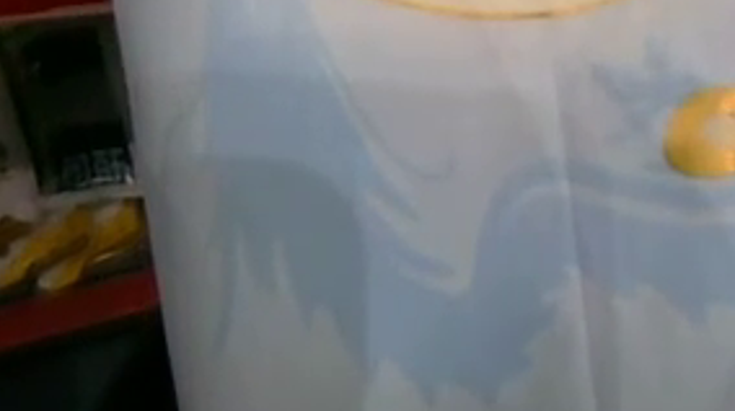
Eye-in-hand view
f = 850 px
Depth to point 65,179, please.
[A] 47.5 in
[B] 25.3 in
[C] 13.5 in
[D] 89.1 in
B
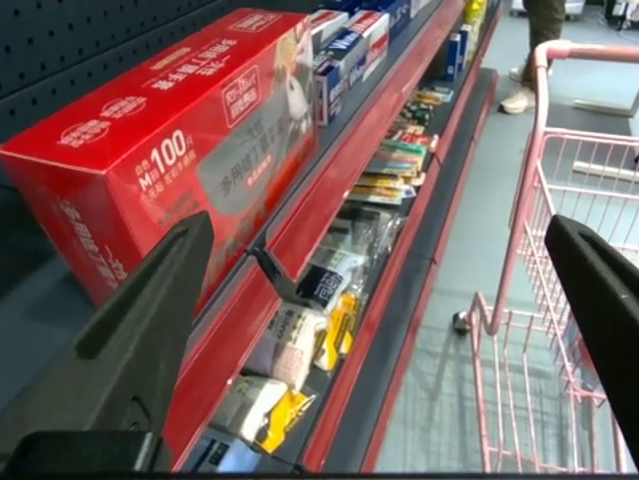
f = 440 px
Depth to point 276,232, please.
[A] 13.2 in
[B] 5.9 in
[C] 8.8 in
A
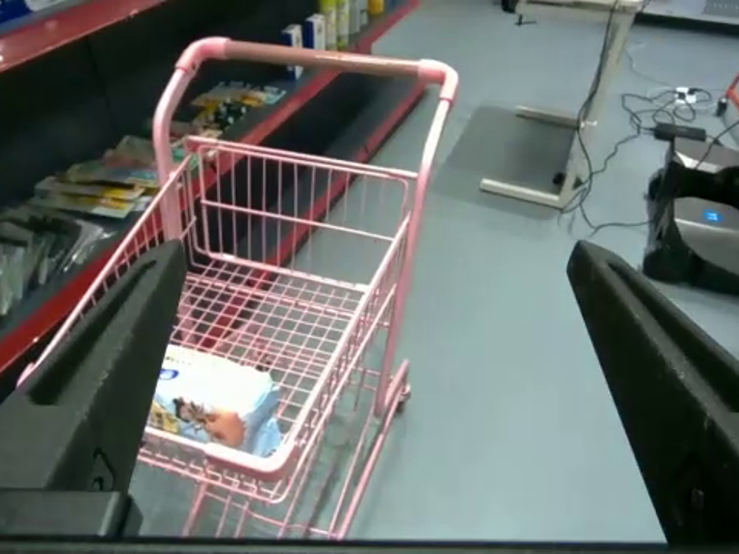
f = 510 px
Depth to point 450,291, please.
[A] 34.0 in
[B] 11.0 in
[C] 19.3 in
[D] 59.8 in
D
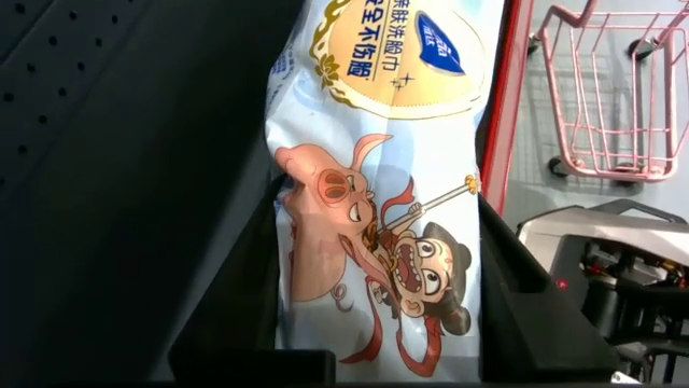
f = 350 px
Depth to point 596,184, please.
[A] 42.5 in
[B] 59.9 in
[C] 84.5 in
A
